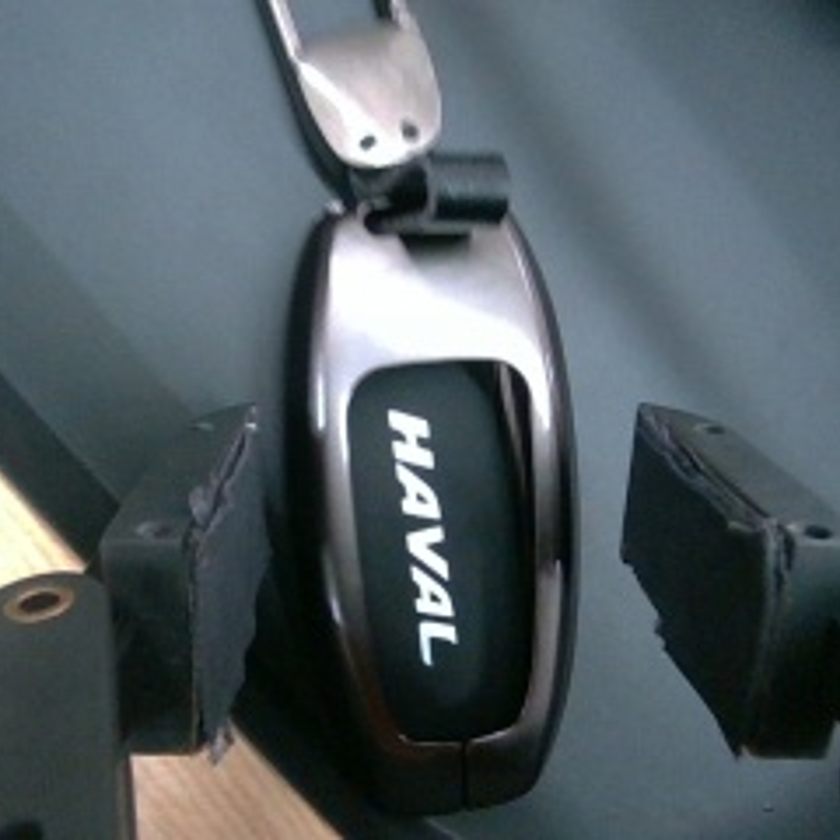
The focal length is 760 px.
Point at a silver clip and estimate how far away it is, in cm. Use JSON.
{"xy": [358, 71], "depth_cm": 10.7}
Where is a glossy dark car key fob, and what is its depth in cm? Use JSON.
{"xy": [435, 442], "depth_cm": 9.1}
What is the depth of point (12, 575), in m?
0.114
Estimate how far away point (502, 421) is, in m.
0.092
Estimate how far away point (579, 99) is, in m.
0.126
